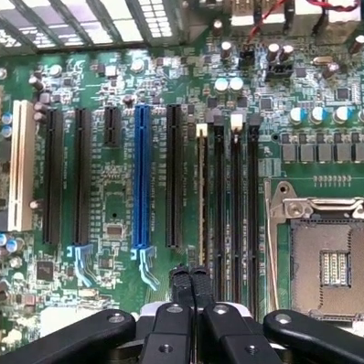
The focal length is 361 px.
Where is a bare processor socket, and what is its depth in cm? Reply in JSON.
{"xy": [337, 266], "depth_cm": 21.0}
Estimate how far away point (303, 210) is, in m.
0.21
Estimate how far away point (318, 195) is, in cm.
21.6
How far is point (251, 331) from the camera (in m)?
0.10
